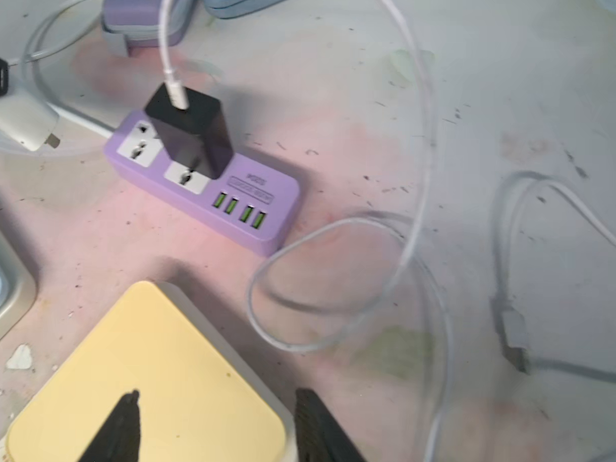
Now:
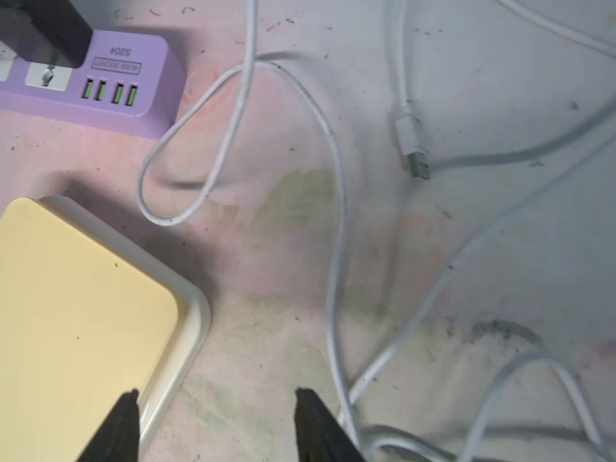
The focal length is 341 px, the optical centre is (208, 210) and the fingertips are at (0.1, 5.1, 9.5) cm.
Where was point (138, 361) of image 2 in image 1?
out of view
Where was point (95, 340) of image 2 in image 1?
[196, 443]
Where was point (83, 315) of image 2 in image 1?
[188, 415]
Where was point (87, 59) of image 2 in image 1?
[224, 175]
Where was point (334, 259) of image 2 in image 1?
[433, 427]
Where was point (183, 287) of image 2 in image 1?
[284, 413]
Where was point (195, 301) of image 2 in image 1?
[292, 430]
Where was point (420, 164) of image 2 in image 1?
[524, 360]
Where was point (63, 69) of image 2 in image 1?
[201, 176]
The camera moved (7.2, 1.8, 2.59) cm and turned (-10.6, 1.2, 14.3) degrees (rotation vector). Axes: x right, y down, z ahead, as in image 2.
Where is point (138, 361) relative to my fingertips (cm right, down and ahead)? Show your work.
Same point in image 1: out of view, so can't triangulate
Depth ≈ 16.6 cm
Right of the camera ≈ -3.4 cm
Down from the camera ≈ 6.8 cm
From the fingertips = (right, down, depth) − fingertips = (-3.4, 6.8, 16.6) − (0.1, 5.1, 9.5) = (-3.5, 1.7, 7.1) cm
Between the fingers? no
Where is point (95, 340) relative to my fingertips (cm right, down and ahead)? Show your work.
Same point in image 1: (196, 443)
Lens distortion: small
With the camera's turn undone = (196, 443) rotated by (10.6, -1.2, -14.3) degrees = (235, 358)
Parallax in x = 235 − 95 = 140 px
Pixels from centre = 235 − 208 = 27 px
Depth = (focal length × move right − pixels from centre × move ahead) ÷ parallax = (341 × 7.2 − 27 × 2.59) ÷ 140 = (2455.2 − 69.93) ÷ 140 = 2385.27 ÷ 140 = 17.0 cm
Right of the camera ≈ -5.7 cm
Down from the camera ≈ 6.1 cm
From the fingertips = (right, down, depth) − fingertips = (-5.7, 6.1, 17.0) − (0.1, 5.1, 9.5) = (-5.8, 1.0, 7.5) cm
Between the fingers? no
